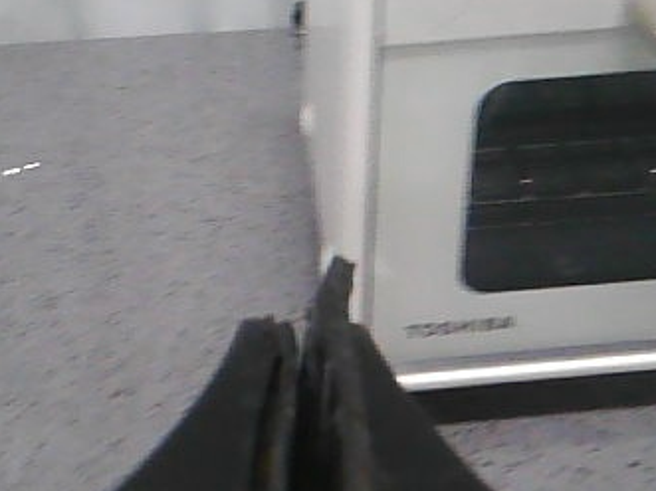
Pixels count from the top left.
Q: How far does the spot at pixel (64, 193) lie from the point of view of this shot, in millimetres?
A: 541 millimetres
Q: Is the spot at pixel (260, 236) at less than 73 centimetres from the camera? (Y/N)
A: Y
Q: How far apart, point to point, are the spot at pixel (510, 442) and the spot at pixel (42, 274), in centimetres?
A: 24.0 centimetres
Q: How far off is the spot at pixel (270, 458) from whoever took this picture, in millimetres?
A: 92 millimetres
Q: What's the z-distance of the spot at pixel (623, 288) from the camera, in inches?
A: 14.3 inches
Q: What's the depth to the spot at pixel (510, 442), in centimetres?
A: 39.1 centimetres
